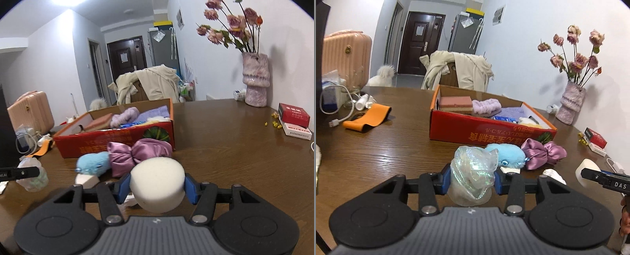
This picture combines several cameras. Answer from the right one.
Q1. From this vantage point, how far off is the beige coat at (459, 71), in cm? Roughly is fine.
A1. It's 109 cm away.

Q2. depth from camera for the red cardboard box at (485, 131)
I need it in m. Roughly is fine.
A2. Close to 0.32 m.

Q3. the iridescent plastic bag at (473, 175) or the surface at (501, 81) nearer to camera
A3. It looks like the iridescent plastic bag at (473, 175) is nearer.

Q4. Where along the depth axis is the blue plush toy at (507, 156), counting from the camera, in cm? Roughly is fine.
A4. 26 cm.

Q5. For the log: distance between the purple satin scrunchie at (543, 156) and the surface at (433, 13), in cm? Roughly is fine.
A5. I'd say 485 cm.

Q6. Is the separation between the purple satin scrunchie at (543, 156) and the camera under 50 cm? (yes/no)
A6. Yes.

